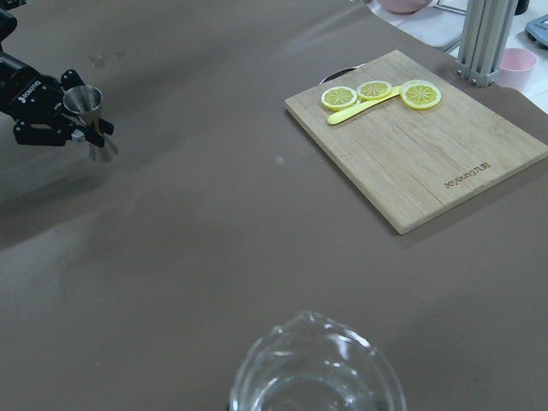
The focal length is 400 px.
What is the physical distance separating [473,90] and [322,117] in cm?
24.7

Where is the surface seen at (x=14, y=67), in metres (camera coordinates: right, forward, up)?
(-0.359, 0.544, 0.189)

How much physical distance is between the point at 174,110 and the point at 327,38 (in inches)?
14.01

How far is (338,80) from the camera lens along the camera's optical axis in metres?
0.703

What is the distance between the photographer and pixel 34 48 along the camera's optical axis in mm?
1050

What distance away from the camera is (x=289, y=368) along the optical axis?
0.415 meters

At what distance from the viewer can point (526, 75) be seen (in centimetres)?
71.0

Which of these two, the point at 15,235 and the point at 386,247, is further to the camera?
the point at 15,235

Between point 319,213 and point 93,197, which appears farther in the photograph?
point 93,197

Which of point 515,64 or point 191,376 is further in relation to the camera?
point 515,64

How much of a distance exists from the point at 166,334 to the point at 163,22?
85.2 cm

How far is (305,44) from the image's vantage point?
833 millimetres

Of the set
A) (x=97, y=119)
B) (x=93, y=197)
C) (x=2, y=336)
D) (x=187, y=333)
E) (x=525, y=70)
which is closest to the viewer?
(x=187, y=333)

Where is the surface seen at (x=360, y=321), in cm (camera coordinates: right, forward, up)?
(9.4, 43.7, -13.0)

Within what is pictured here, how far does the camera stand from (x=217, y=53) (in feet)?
2.872

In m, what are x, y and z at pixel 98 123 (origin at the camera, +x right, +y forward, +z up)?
(-0.264, 0.591, 0.120)

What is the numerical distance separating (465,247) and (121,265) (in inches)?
17.50

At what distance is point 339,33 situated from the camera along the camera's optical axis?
83.8cm

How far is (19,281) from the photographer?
1.819 feet

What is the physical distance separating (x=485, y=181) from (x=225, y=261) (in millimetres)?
351

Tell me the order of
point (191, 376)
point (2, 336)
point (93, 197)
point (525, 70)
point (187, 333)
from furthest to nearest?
1. point (525, 70)
2. point (93, 197)
3. point (2, 336)
4. point (187, 333)
5. point (191, 376)

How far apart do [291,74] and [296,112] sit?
14.6cm

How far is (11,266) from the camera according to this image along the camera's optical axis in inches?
22.61
